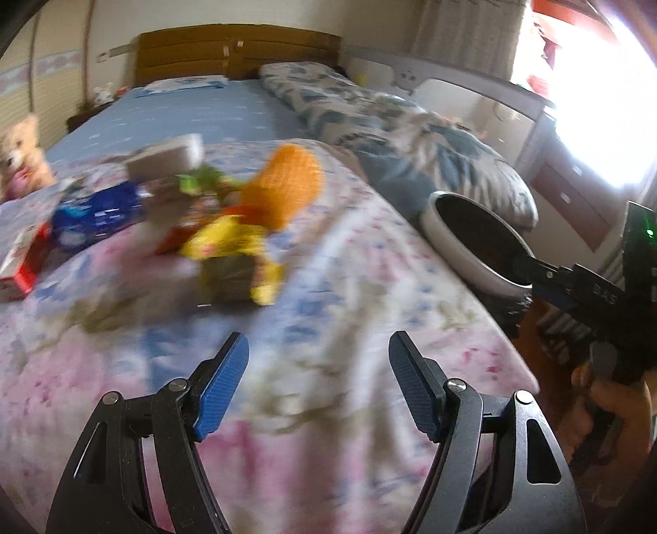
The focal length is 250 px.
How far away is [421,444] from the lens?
12.0cm

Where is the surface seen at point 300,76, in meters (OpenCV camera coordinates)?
(-0.110, -1.362, 1.403)

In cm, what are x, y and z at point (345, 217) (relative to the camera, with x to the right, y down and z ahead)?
(3.1, -5.6, 26.6)

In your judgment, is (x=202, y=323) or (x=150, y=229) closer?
(x=202, y=323)

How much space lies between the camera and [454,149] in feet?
1.565

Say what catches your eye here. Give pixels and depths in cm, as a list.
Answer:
- bed (341, 295): 19.4 cm

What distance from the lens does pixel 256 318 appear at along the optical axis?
16.7 cm

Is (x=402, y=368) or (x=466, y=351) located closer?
(x=402, y=368)

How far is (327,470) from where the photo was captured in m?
0.105

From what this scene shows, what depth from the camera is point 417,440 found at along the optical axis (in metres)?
0.122

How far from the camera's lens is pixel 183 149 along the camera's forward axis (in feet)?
0.641

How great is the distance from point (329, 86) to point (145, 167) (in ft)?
4.533

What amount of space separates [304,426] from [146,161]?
0.843 ft

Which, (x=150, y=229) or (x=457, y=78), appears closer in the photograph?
(x=150, y=229)

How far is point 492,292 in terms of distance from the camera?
0.236 meters

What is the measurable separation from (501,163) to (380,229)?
54.8 centimetres

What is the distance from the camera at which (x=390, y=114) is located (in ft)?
2.238

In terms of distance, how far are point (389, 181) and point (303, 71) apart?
1.722m
